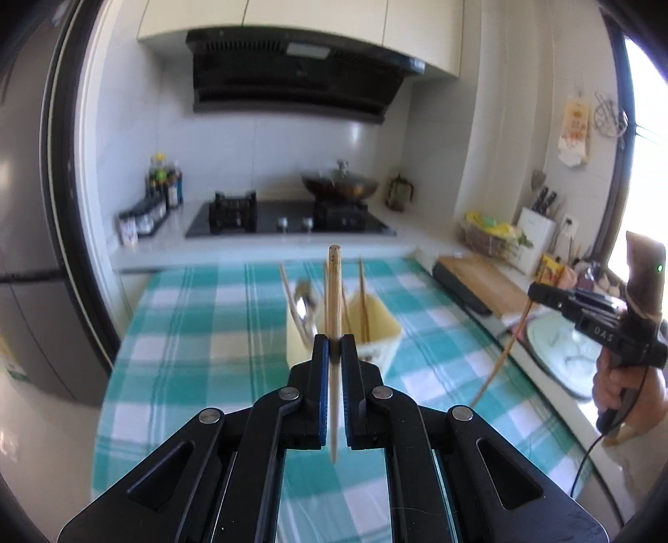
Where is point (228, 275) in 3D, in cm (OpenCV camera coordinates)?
(-28.7, -0.4, 67.8)

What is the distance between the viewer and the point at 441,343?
54.9 centimetres

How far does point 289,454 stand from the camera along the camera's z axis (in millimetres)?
304

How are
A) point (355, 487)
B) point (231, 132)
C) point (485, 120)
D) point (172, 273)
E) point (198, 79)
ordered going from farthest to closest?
point (231, 132) → point (485, 120) → point (198, 79) → point (172, 273) → point (355, 487)

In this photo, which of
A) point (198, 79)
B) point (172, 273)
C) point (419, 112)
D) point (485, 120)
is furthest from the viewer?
point (419, 112)

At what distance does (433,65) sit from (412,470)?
3.960ft

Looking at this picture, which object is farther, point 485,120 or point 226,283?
point 485,120

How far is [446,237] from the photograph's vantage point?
1.035m

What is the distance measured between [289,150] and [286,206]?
30.6 centimetres

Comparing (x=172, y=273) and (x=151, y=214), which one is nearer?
(x=172, y=273)

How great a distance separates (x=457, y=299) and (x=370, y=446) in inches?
28.68

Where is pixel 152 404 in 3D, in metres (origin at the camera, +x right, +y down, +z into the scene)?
(-0.300, 0.213, 0.315)

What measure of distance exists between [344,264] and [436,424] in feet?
2.482

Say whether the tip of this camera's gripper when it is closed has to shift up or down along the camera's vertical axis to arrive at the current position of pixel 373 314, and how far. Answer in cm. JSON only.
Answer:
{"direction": "down", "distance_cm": 3.2}

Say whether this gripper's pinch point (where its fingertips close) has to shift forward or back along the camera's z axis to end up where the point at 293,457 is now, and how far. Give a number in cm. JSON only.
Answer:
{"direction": "forward", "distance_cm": 17.0}

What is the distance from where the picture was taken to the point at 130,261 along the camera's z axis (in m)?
0.608

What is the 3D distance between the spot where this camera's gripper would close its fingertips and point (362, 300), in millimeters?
337

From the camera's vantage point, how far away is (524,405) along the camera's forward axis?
1.252 ft

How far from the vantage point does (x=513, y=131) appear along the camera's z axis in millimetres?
761

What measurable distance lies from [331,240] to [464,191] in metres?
0.619

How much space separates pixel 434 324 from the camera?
608mm

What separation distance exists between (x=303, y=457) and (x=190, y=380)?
0.775ft

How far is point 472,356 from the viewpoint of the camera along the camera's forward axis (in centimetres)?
51.4

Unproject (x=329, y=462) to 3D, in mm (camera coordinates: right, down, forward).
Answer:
(-3, 266, 300)

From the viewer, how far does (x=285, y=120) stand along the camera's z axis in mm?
1043

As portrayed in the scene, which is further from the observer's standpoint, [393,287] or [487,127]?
[487,127]

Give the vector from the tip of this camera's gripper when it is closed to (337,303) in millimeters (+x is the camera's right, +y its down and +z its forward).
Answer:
(3, -21, 4)
